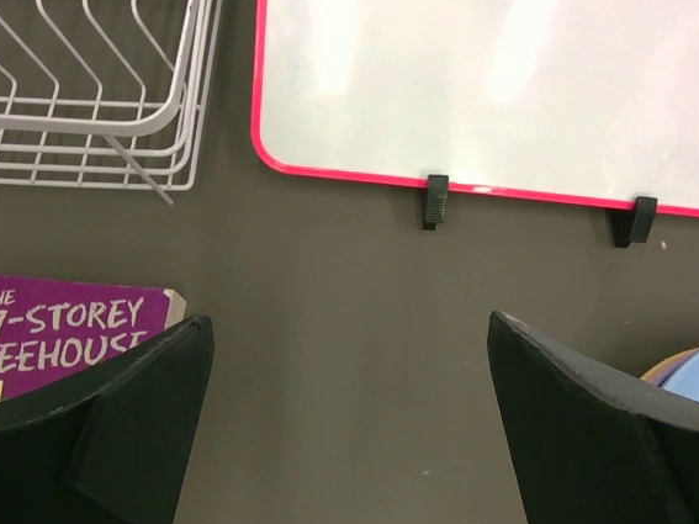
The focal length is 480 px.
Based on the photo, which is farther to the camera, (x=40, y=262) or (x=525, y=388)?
(x=40, y=262)

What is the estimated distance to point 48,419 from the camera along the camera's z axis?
7.1 centimetres

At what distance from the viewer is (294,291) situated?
318 millimetres

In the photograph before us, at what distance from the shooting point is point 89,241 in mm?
317

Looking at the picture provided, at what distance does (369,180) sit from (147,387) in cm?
23.1

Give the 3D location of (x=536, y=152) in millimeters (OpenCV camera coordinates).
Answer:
(121, -71, 312)

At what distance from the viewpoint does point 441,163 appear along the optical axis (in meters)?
0.311

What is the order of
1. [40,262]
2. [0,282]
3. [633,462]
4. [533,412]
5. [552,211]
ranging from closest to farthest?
[633,462] → [533,412] → [0,282] → [40,262] → [552,211]

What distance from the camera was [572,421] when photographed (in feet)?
0.300

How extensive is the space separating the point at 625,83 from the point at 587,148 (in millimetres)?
45

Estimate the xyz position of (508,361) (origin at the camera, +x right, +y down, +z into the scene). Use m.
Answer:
(0.042, 0.027, 0.128)

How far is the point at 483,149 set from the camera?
12.20 inches

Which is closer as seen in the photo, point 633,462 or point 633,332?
point 633,462

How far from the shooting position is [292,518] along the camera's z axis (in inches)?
10.83

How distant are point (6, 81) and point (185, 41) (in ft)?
0.653

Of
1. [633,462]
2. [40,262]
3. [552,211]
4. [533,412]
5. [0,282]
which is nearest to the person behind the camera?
[633,462]

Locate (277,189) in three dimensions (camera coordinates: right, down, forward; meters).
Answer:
(-0.051, -0.051, 0.340)

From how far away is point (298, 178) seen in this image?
1.128ft

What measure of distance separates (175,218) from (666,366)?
1.054 feet

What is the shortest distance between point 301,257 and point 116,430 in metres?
0.239

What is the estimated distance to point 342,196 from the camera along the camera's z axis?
1.122ft

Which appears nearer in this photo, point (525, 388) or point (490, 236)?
point (525, 388)

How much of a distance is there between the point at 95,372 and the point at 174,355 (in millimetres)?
22
